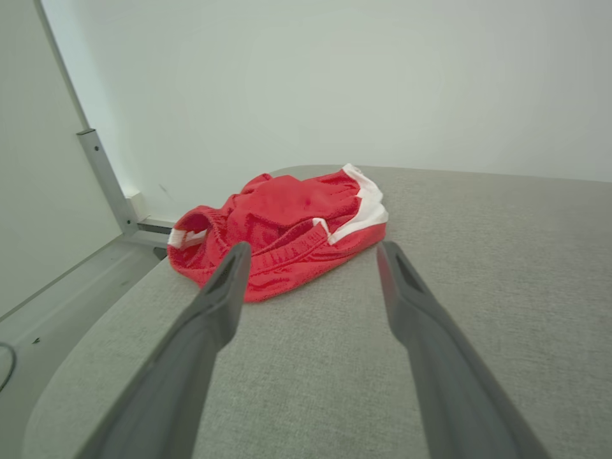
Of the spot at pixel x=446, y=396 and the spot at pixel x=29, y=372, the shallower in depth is the spot at pixel x=446, y=396.
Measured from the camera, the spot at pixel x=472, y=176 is 44.5cm away.
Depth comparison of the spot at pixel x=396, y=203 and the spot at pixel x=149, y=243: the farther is the spot at pixel x=149, y=243.
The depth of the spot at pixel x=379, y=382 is 20.3cm.
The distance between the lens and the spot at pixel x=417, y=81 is 59.4cm.
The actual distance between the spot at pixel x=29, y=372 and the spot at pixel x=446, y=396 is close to 97.1cm.
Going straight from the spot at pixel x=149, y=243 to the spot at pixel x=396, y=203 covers 81.0cm.
